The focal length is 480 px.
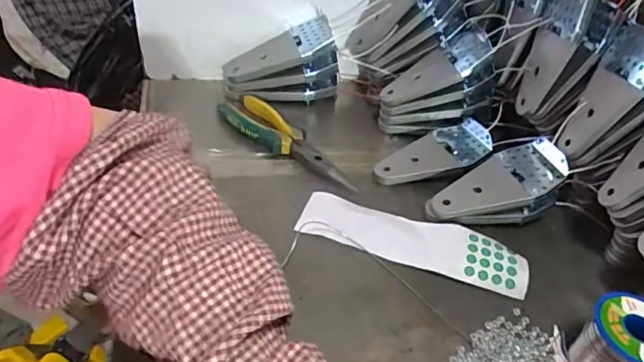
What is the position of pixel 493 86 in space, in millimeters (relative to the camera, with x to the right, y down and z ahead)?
(209, -114, 574)

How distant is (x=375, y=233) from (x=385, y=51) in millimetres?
258

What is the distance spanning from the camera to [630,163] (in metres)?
0.44

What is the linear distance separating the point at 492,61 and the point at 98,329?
1046mm

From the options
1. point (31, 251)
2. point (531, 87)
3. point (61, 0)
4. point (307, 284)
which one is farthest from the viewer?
point (61, 0)

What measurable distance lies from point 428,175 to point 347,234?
0.13m

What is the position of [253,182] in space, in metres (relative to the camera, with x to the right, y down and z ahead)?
(-0.070, 0.001, 0.511)

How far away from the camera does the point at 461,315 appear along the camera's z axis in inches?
15.99

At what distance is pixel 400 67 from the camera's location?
24.26 inches

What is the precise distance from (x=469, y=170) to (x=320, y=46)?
8.91 inches

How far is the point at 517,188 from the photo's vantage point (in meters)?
0.47

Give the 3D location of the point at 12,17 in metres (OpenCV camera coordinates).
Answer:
(-0.625, -0.331, 1.044)

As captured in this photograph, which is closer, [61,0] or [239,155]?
[239,155]

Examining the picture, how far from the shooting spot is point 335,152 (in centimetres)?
56.2

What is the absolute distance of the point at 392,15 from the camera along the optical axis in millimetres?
573

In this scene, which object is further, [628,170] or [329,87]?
[329,87]

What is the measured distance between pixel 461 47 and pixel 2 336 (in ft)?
4.05

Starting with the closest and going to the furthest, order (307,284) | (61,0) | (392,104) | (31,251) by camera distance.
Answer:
(31,251) → (307,284) → (392,104) → (61,0)

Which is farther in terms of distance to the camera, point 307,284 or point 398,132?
point 398,132

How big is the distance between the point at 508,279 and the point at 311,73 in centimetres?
33.1

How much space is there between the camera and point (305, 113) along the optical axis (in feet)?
2.02

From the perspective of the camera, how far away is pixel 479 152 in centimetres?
55.2

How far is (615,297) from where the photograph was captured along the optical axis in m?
0.36
